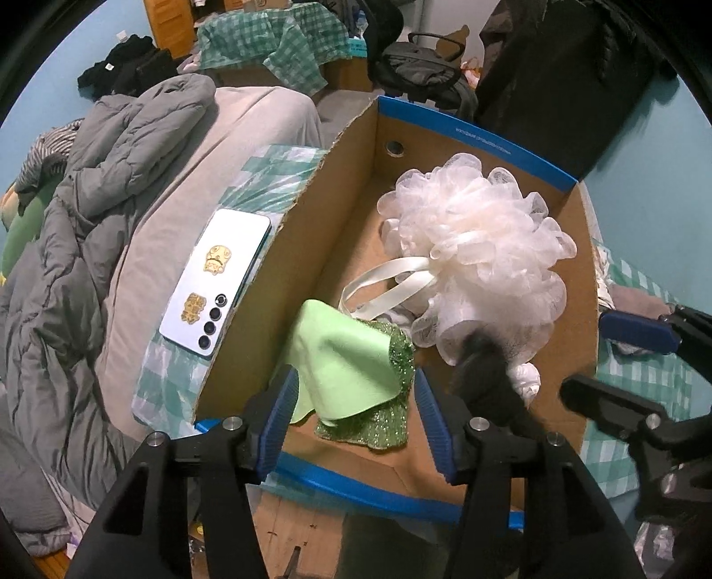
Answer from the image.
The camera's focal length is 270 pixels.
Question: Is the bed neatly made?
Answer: No, the blanket is rumpled.

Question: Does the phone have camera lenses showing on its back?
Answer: Yes, a row of dark round lenses is visible on the back of the phone.

Question: Which is nearest the camera out of the green glittery sponge at (x=382, y=425) and the white phone at (x=214, y=279)?
Answer: green glittery sponge

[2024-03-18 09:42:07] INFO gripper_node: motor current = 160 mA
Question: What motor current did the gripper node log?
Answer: The gripper node logged a motor current of 160 mA.

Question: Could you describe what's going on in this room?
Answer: Black gripper fingers with blue pads reach over an open cardboard box holding a fluffy white mesh puff, a smooth light green piece of material and a glittery green one. To the left, a white phone lies on a green checked covering, next to a bed with a rumpled grey blanket. An office chair and dark hanging clothes are in the background, between light blue walls.

